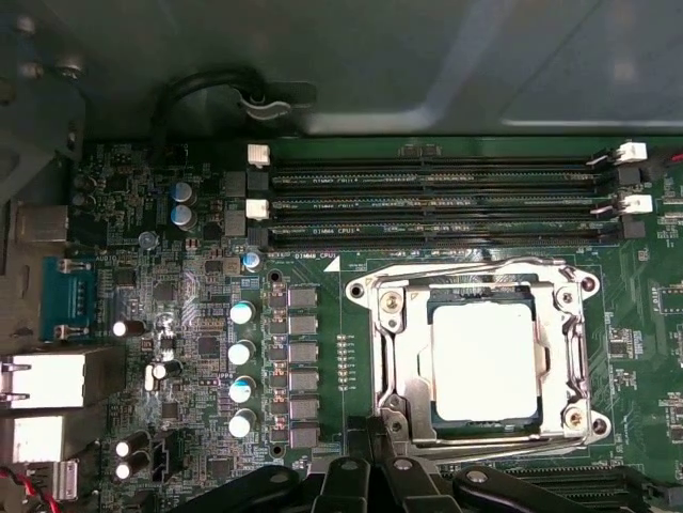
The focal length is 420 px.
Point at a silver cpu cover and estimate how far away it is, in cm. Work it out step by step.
Location: (480, 363)
Edge pixels: (374, 367), (585, 351)
Size in pixels = √((585 − 374)² + (367 − 351)²) = 212 px
Physical size ≈ 8.2 cm
Depth = focal length × physical size ÷ size in pixels = 420 × 8.2 ÷ 212 = 16.2 cm
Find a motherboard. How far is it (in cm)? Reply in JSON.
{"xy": [259, 275], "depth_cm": 16.6}
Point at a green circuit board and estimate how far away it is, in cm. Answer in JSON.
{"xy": [186, 282], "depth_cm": 16.5}
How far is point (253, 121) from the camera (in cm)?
16.4
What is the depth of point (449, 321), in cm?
15.9
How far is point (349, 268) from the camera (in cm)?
16.7
